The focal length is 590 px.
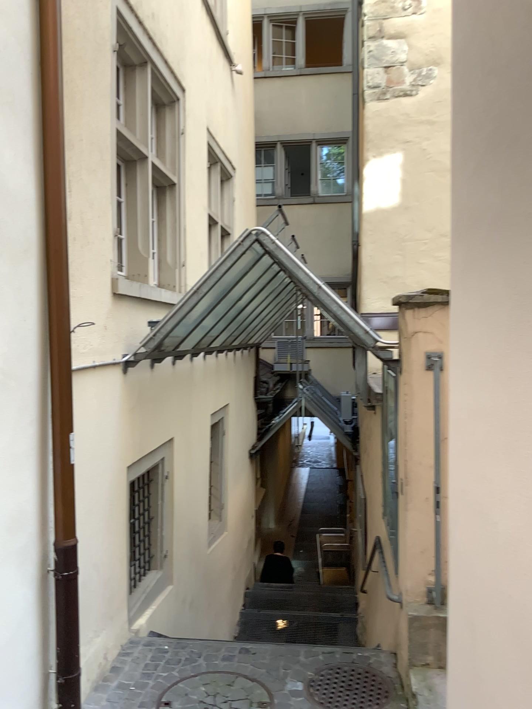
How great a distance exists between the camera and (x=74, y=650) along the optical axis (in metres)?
2.94

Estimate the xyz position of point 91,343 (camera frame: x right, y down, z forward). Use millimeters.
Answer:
(-1035, -53, 3473)

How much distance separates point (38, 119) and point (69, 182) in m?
0.56

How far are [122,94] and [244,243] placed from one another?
1410 mm

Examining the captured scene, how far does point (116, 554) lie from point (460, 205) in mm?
3107

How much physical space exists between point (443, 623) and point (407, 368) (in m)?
1.40

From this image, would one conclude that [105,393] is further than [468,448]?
Yes

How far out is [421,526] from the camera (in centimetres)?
343

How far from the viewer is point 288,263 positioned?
12.5 feet

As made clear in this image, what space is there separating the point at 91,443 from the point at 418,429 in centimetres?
192

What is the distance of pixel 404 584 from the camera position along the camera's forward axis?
347 centimetres

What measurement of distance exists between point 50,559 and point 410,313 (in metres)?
2.28

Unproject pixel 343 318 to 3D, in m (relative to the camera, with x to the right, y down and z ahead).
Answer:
(0.51, -0.23, 3.95)

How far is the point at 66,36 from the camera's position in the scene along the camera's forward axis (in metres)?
2.95

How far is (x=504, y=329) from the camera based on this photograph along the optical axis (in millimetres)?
1370

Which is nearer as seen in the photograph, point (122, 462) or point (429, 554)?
point (429, 554)

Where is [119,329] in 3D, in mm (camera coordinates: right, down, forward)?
(-982, -152, 3910)

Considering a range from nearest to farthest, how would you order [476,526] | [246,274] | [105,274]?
[476,526] < [105,274] < [246,274]

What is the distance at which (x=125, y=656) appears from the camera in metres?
3.78

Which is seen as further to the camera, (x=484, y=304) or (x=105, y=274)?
(x=105, y=274)

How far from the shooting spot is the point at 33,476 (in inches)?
103

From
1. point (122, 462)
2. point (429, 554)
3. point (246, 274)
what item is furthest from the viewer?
point (246, 274)

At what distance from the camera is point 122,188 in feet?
13.3
